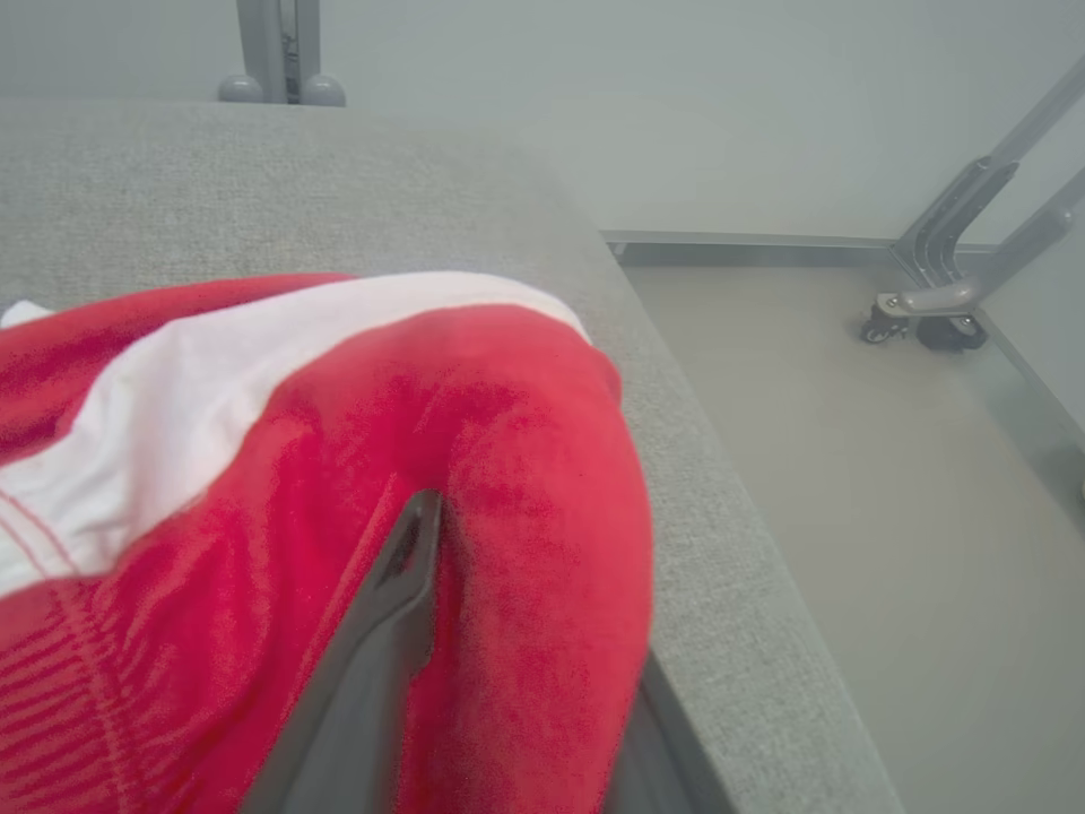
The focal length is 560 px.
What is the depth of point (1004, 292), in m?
0.695
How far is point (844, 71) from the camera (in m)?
0.611
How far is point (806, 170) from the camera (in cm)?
71.9
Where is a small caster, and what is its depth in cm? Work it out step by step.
Location: (954, 335)
Edges: (917, 334), (987, 334)
Size in the image = 987 - 917 = 70 px
Real size: about 8.6 cm
Distance from the camera = focal length * real size / size in the image = 560 * 8.6 / 70 = 68.8 cm
